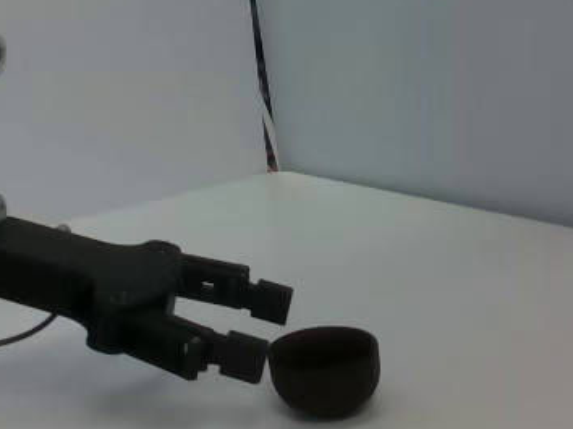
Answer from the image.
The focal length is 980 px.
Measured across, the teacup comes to 4.8 centimeters.
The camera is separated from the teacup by 42.5 centimeters.
